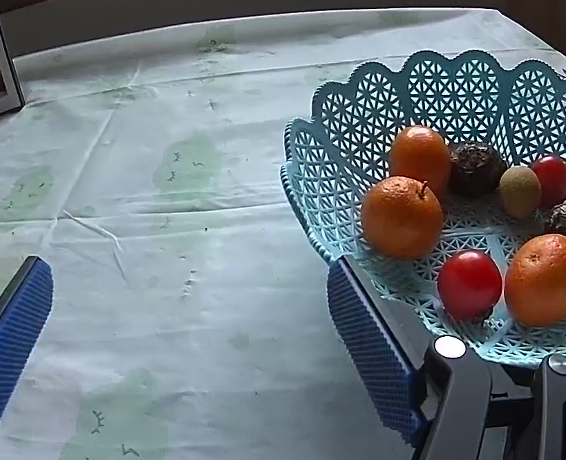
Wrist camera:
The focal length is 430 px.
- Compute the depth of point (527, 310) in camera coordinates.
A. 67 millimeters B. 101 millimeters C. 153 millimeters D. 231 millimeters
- C
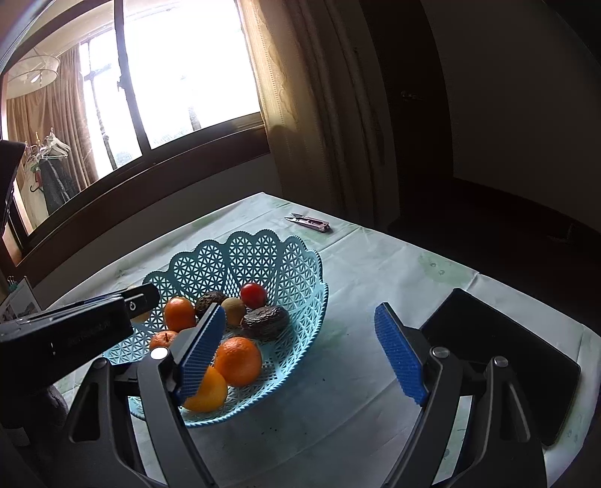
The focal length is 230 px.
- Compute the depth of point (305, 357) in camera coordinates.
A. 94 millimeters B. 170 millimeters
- B
